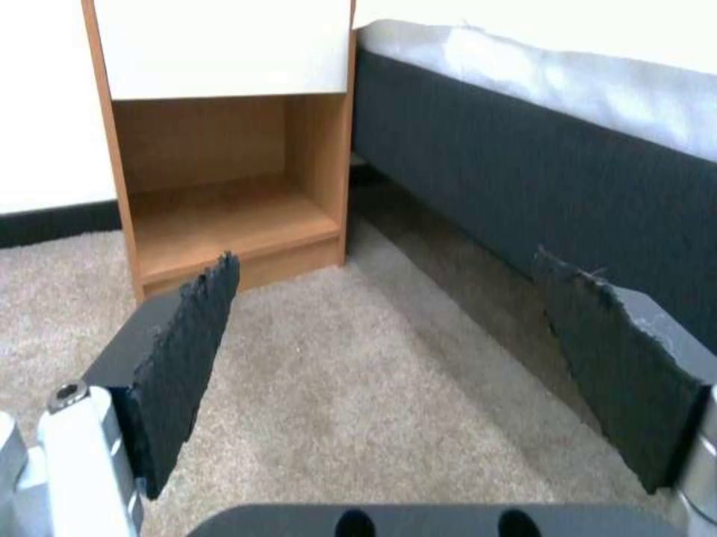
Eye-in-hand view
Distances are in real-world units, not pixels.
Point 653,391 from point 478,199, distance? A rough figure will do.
43 cm.

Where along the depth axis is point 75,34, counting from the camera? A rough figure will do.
64 cm.

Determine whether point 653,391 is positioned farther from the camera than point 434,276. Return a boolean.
False

